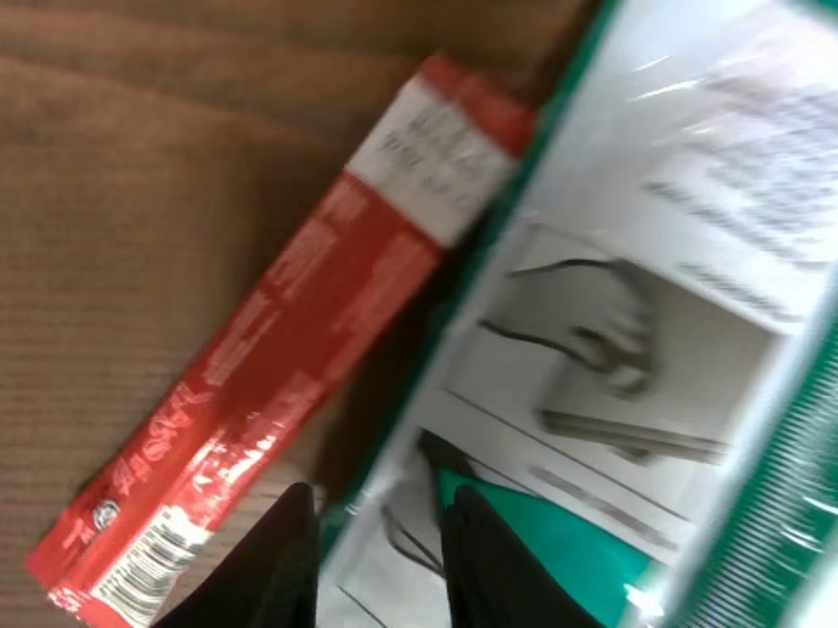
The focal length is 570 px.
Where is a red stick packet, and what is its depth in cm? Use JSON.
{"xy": [432, 164], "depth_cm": 12.4}
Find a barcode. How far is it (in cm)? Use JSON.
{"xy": [133, 590], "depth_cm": 13.3}
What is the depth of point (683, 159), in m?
0.110
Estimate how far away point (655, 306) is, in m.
0.107
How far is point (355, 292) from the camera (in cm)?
12.4
